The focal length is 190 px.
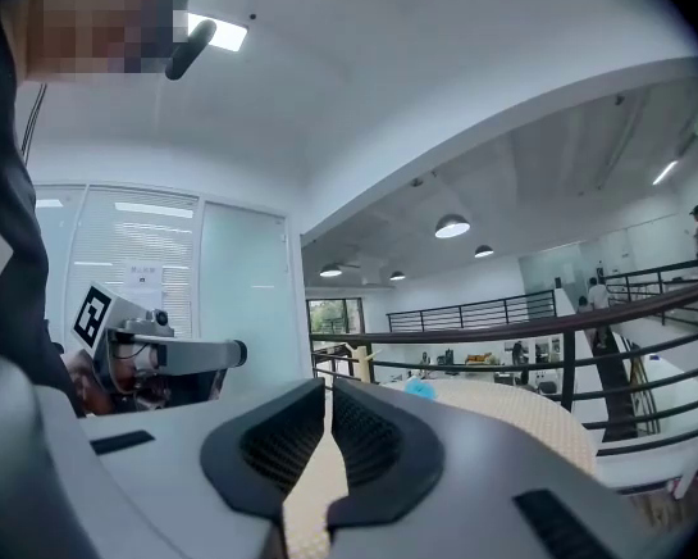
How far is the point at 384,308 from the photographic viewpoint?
8.367 meters

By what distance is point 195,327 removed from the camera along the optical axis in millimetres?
1276

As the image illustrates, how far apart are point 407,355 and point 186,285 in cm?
811.2

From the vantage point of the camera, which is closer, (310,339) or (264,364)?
(264,364)

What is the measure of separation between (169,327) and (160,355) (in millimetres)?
82

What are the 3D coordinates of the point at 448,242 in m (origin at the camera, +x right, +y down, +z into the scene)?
(3.285, -1.202, 6.011)

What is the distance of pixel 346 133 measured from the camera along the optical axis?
183.7 centimetres

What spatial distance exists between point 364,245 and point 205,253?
516.8 centimetres

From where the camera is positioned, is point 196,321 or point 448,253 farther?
point 448,253

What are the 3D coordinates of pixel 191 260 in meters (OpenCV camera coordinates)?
(-1.340, -0.170, 1.348)

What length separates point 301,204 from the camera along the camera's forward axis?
91.70 inches

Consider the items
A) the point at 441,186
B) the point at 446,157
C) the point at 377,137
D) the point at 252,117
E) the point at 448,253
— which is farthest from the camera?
the point at 448,253

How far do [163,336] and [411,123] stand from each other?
1.825 m

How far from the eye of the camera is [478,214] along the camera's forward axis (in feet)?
16.267

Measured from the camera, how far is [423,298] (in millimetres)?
7237

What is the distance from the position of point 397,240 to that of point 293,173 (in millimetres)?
4415

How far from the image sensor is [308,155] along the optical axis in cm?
240.7

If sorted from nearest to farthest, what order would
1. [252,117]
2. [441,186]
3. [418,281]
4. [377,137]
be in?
[377,137] → [252,117] → [441,186] → [418,281]

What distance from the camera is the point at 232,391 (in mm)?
1387

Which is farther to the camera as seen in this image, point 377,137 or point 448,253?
point 448,253

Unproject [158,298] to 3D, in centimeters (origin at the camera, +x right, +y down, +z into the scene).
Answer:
(-149.0, 13.7, 110.5)

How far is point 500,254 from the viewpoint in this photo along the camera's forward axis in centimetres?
542.3

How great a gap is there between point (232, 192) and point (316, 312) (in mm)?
5111
